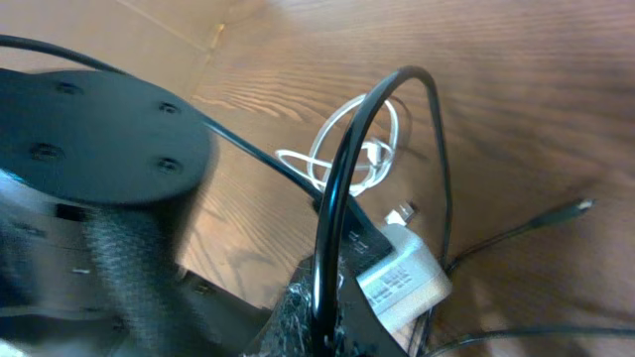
camera distance: the spot at (x=491, y=159) less than the spot at (x=49, y=298)? Yes or no?
No.
Where along the depth axis is the spot at (x=29, y=66), counting from the camera?
63.5 centimeters.
The spot at (x=347, y=280) and the spot at (x=400, y=166): distance?
23.5 centimeters.
Quick one: depth of the spot at (x=347, y=280)?
8.2 centimeters.
Given the spot at (x=277, y=222) and the spot at (x=400, y=166), return the one closer to the camera.
The spot at (x=400, y=166).
